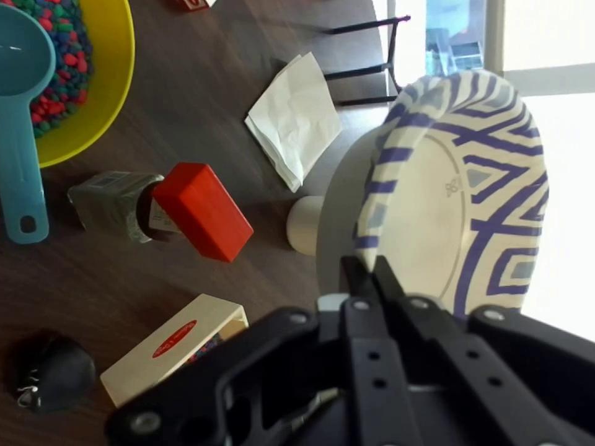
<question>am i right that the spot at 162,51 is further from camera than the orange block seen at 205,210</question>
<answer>yes</answer>
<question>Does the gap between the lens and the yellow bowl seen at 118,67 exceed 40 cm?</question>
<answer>no</answer>
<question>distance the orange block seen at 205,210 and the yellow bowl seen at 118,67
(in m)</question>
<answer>roughly 0.138 m</answer>
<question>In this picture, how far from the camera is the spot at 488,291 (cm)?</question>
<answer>roughly 24.9 cm</answer>
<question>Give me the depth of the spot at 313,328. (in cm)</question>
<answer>roughly 11.7 cm</answer>
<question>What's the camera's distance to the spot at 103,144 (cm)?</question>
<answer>roughly 38.5 cm</answer>
